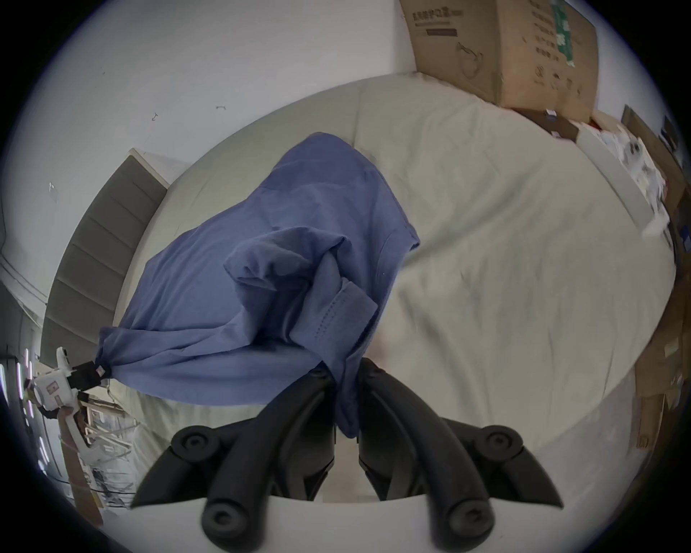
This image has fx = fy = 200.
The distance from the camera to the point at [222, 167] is 51.1 centimetres.
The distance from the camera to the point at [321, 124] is 41.8 centimetres.
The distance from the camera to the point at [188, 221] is 41.9 centimetres.
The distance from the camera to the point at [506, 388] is 11.8 centimetres.
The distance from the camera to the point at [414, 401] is 6.4 centimetres.
